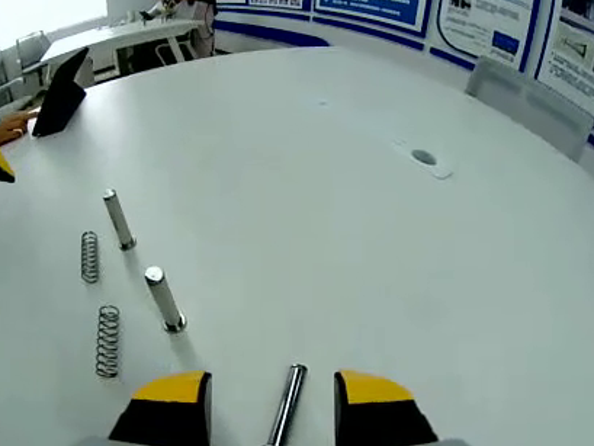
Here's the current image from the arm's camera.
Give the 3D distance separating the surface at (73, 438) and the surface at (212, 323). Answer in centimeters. 13.3 cm.
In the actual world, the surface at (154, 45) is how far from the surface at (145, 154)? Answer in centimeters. 229.9 cm.
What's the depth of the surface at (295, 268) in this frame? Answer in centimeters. 24.5 cm.
